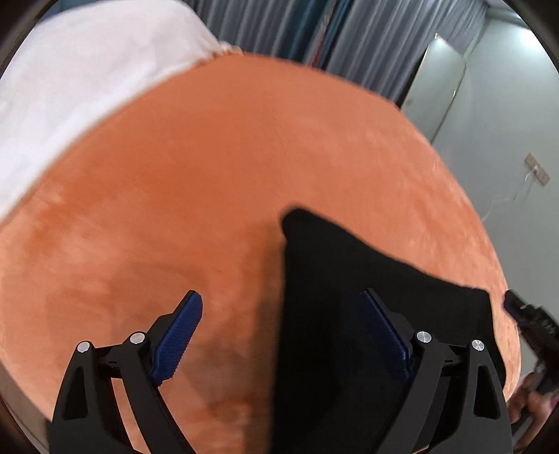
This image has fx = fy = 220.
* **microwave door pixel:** Microwave door not found.
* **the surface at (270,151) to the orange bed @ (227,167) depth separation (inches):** 2.1
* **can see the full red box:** No.
